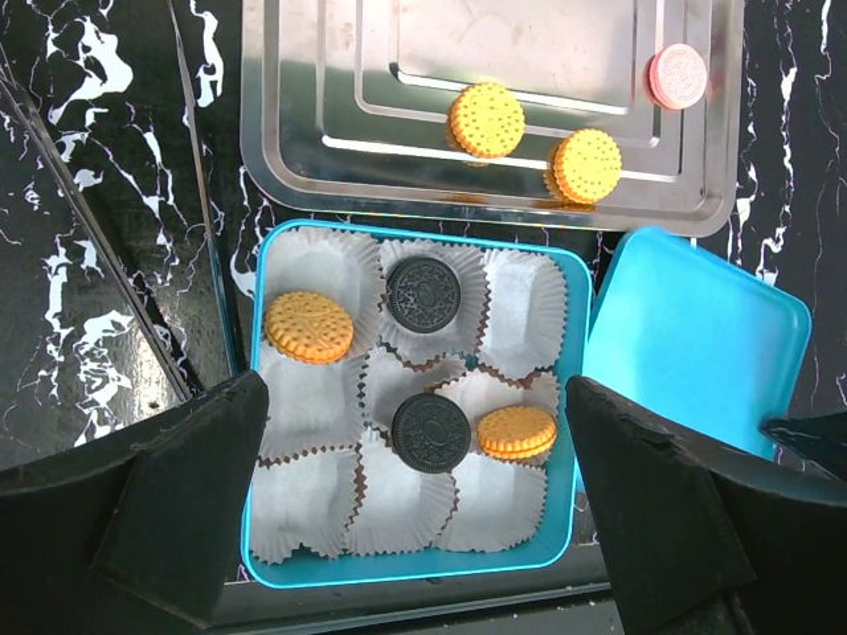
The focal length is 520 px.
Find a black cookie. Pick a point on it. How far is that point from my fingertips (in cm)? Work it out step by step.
Where the fingertips would meet: at (418, 389), depth ≈ 14.9 cm
Black cookie: at (430, 429), depth ≈ 29.4 cm
Ahead = object depth - fingertip depth = 29.4 - 14.9 = 14.5 cm
Right of the fingertips ≈ 0.5 cm
Down from the fingertips ≈ 4.2 cm
Distance = √(ahead² + right² + down²) = √(14.5² + 0.5² + 4.2²) = 15.1 cm
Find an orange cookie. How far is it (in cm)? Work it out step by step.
Pixel: (310, 330)
Edge pixels: (269, 309), (349, 346)
Size in the image = √((349 - 269)² + (346 - 309)²) = 88 px
Real size ≈ 4.7 cm
Depth = focal length × real size / size in the image = 520 × 4.7 / 88 = 27.8 cm
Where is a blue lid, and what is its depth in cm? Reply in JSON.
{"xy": [692, 338], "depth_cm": 38.8}
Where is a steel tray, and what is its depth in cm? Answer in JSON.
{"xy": [351, 85], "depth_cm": 30.8}
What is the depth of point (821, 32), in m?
0.415
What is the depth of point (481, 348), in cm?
31.1
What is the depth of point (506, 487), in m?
0.317
